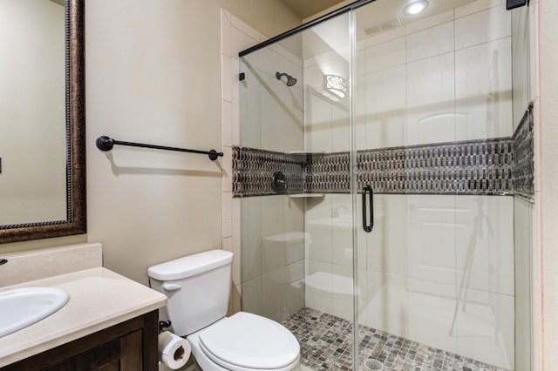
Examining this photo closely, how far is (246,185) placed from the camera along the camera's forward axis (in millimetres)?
1940

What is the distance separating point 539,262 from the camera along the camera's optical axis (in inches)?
39.5

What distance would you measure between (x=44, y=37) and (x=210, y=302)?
1.37m

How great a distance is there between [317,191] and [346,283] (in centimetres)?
69

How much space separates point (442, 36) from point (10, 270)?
8.39ft

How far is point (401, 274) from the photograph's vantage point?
2010mm

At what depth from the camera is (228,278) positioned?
1.55 metres

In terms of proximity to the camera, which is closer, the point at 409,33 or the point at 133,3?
the point at 133,3

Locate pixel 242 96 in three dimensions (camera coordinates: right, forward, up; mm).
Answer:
(-253, 1942, 625)

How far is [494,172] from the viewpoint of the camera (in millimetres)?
1684

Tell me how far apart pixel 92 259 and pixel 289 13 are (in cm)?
239

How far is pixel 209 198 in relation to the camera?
5.66 ft

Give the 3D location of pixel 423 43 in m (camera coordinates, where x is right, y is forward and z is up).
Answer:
(0.99, 1.91, 0.98)

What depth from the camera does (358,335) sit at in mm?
1892

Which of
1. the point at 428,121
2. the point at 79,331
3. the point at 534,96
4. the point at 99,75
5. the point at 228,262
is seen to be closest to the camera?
the point at 79,331

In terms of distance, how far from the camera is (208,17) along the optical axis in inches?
67.6

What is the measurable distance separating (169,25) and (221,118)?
1.86 ft

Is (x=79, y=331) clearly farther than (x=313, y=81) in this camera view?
No

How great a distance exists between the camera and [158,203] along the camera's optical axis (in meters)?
1.46

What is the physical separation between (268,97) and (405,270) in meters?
1.60

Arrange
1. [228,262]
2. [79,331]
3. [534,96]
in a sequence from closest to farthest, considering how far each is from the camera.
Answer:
[79,331], [534,96], [228,262]

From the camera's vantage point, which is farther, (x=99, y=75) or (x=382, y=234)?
(x=382, y=234)

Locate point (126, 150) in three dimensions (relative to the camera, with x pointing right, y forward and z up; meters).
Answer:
(-0.73, 1.34, 0.17)
